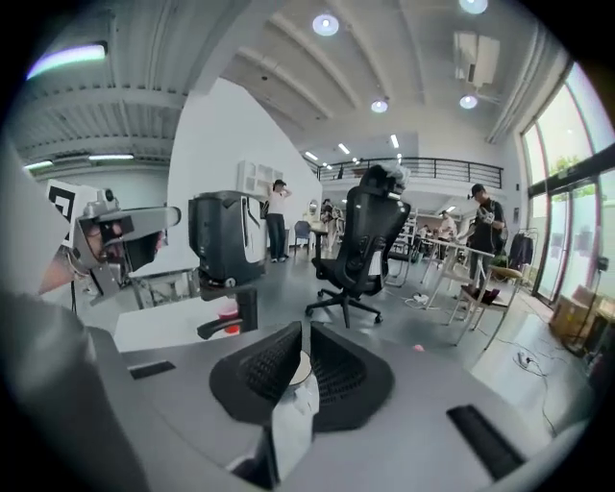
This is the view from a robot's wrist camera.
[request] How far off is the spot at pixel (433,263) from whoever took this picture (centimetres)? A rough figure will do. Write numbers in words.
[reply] three hundred thirty-nine centimetres
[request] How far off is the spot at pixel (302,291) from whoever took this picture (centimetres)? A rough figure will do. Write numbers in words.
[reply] one hundred sixty-four centimetres
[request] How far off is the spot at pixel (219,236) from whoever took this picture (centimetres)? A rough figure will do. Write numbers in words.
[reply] one hundred thirty-five centimetres
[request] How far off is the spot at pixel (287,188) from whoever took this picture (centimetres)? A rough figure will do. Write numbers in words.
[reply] two hundred eighty-four centimetres
